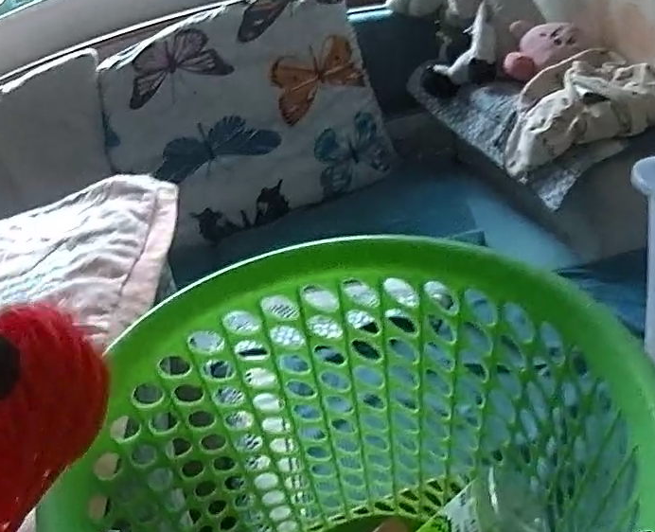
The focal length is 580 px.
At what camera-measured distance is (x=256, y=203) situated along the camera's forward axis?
1.180m

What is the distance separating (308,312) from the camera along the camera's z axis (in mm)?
336

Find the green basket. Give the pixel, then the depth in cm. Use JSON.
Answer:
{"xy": [565, 330], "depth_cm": 26.8}

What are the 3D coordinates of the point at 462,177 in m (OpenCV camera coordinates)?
(0.275, -0.189, 1.188)

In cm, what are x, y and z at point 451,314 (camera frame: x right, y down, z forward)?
(6.9, 2.7, 32.1)

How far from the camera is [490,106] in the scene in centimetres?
105.2

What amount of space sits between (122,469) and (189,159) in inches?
38.18

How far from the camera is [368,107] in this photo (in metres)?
1.237

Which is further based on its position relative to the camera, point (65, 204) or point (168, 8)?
point (168, 8)

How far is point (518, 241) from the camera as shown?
91.9cm

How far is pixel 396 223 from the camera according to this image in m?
1.051

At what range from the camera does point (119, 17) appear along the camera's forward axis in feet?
5.749

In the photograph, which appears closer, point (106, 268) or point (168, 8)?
point (106, 268)

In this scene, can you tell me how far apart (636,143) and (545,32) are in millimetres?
330

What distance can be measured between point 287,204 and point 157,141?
301 millimetres

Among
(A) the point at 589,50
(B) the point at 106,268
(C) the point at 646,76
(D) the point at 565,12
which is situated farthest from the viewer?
(D) the point at 565,12

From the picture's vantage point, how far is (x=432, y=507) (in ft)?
1.324

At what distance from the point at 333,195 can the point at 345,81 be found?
250 millimetres
